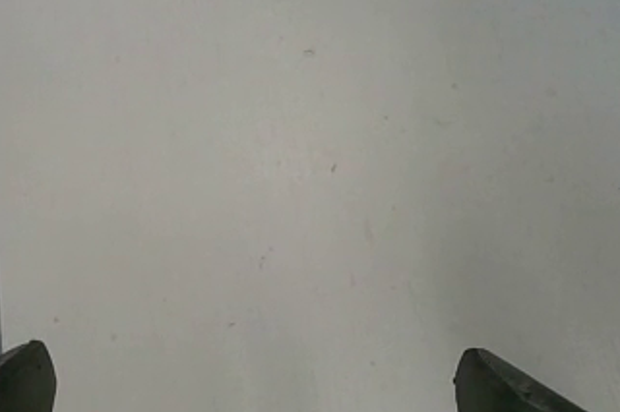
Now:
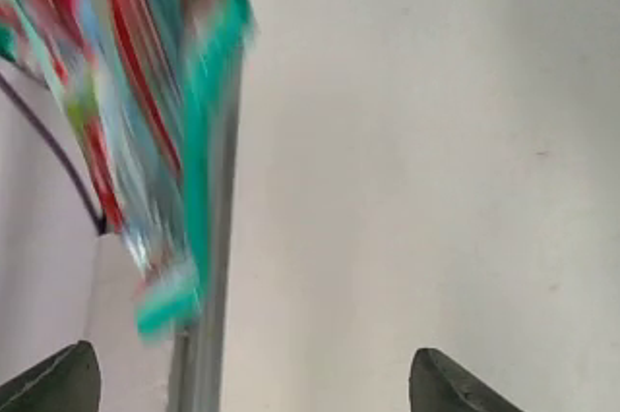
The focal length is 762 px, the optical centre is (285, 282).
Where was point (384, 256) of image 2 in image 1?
[163, 158]
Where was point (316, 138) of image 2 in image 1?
[73, 49]
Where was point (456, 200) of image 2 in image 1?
[230, 99]
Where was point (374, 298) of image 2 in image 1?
[158, 199]
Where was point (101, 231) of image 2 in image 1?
out of view
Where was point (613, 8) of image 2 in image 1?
out of view
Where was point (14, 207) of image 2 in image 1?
out of view
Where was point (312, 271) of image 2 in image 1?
[86, 181]
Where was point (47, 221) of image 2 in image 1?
out of view
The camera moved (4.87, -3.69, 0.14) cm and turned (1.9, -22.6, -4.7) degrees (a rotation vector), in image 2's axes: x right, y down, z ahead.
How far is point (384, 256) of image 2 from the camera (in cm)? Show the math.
Match in image 1: (163, 158)
Lens distortion: small
Without the rotation = (163, 158) rotated by (-1.9, 22.6, 4.7) degrees = (477, 185)
Disparity in x = 477 − 384 = 93 px
Pixels from centre = 477 − 285 = 192 px
Depth = (focal length × move right − pixels from centre × move ahead) / disparity = (762 × 4.87 − 192 × 0.14) / 93 = (3710.94 − 26.88) / 93 = 3684.06 / 93 = 39.6 cm
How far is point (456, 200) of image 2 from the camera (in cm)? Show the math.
Match in image 1: (230, 99)
Lens distortion: small
Without the rotation = (230, 99) rotated by (-1.9, 22.6, 4.7) degrees = (554, 125)
Disparity in x = 554 − 456 = 98 px
Pixels from centre = 554 − 285 = 269 px
Depth = (focal length × move right − pixels from centre × move ahead) / disparity = (762 × 4.87 − 269 × 0.14) / 98 = (3710.94 − 37.66) / 98 = 3673.28 / 98 = 37.5 cm
